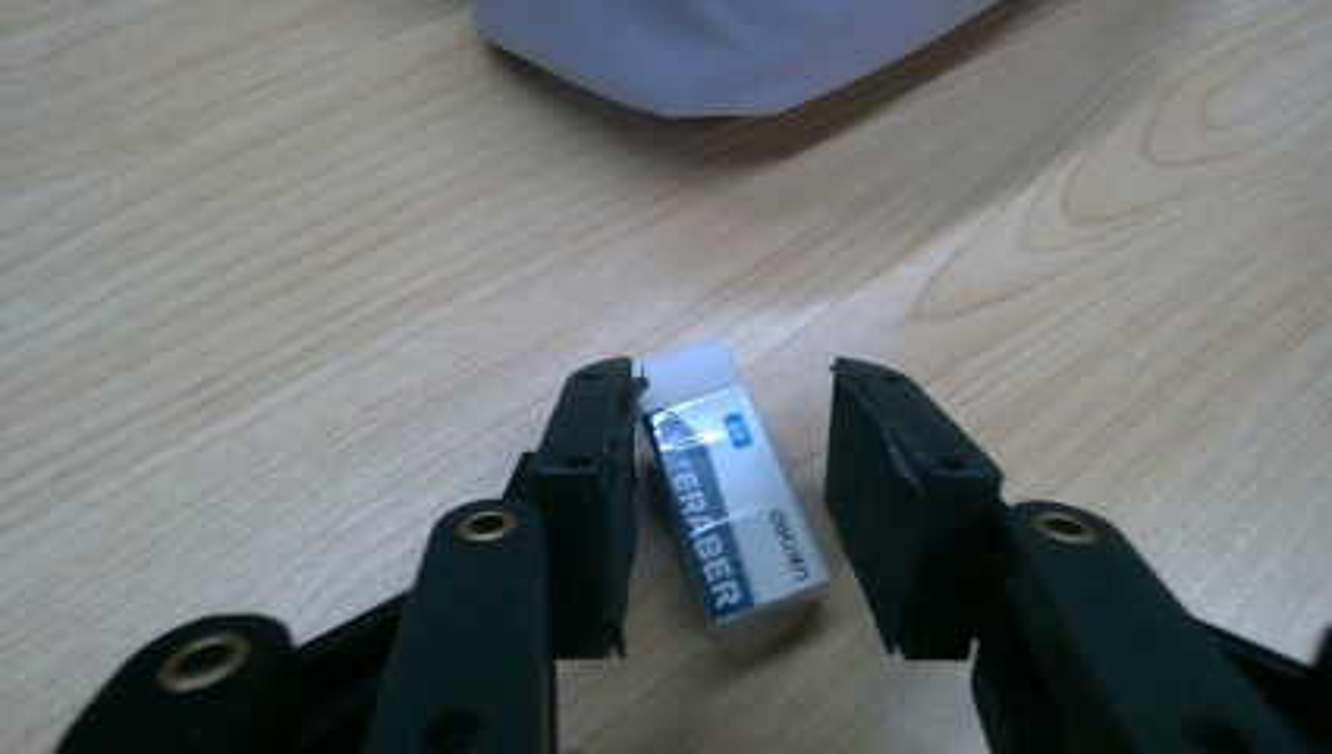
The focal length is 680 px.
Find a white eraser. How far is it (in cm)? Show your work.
Pixel: (746, 541)
Edges: (679, 352), (771, 603)
Apparent span = √((771 − 679)² + (603 − 352)²) = 267 px
Physical span ≈ 3.7 cm
Depth = focal length × physical span ÷ apparent span = 680 × 3.7 ÷ 267 = 9.4 cm
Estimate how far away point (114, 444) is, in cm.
11.4
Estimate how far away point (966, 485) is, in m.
0.07
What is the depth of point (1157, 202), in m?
0.14
